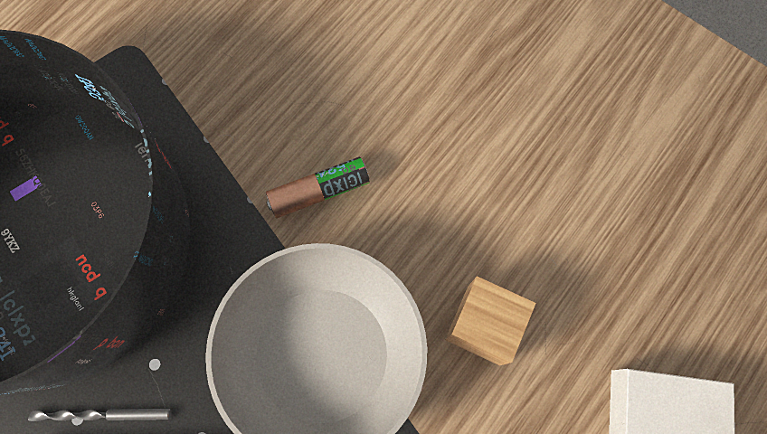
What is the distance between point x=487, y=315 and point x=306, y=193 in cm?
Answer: Around 10.3 centimetres
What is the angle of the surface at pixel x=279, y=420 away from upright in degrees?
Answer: Around 47°
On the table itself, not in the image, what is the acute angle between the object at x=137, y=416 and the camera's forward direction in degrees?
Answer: Around 86°
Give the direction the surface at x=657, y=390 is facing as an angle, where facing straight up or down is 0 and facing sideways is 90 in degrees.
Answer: Around 0°
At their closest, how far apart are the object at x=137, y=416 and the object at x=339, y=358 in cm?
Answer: Around 3.4 centimetres
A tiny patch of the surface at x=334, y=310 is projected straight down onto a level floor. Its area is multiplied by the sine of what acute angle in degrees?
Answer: Around 90°
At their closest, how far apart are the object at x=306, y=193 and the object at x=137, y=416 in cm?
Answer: Around 10.0 centimetres
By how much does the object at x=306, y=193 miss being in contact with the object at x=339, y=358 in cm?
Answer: Around 3.0 centimetres
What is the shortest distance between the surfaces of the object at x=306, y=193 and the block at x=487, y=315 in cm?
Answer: Around 7.0 centimetres
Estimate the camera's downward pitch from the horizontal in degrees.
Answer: Around 74°
